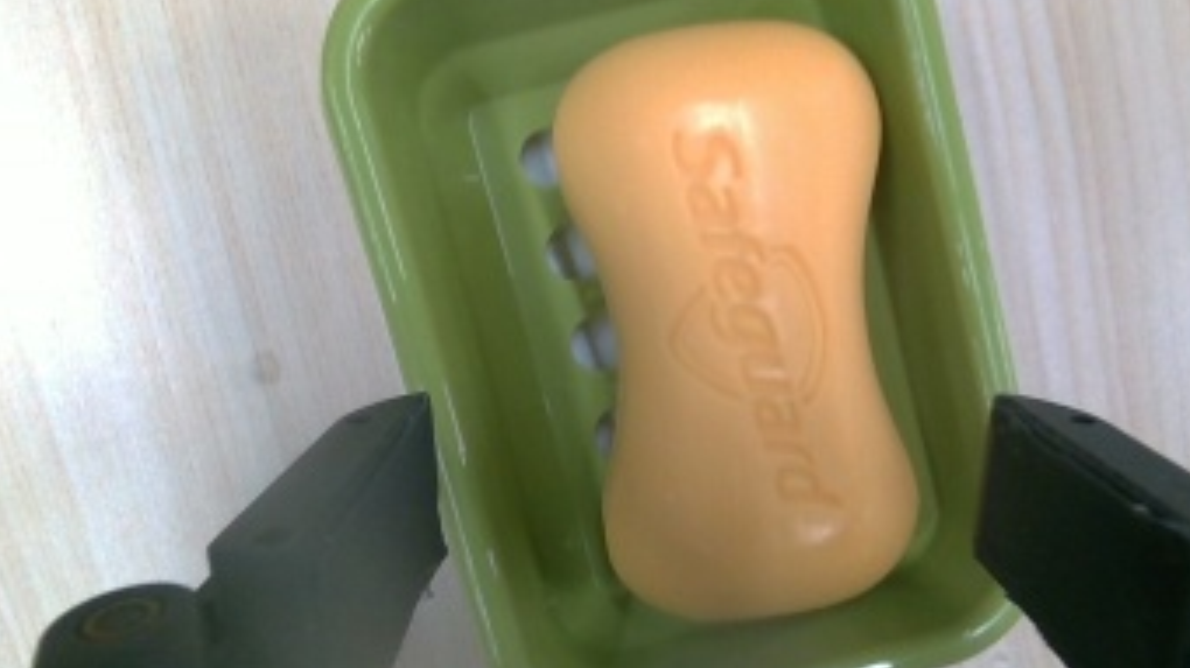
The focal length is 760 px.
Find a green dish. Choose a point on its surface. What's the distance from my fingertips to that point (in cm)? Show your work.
Where the fingertips would meet: at (699, 435), depth ≈ 11.2 cm
Green dish: at (456, 50), depth ≈ 12.7 cm
Forward = object depth - fingertip depth = 12.7 - 11.2 = 1.5 cm
Right of the fingertips ≈ -3.9 cm
Down from the fingertips ≈ -6.3 cm
Total distance = √(forward² + right² + down²) = √(1.5² + (-3.9)² + (-6.3)²) = 7.6 cm
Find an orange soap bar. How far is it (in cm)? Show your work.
Pixel: (715, 127)
Edges: (702, 26), (781, 615)
Apparent span = √((781 - 702)² + (615 - 26)²) = 594 px
True span ≈ 9.2 cm
Distance from the camera = focal length · true span / apparent span = 760 · 9.2 / 594 = 11.8 cm
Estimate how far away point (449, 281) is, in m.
0.126
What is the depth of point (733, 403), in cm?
11.1
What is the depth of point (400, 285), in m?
0.115
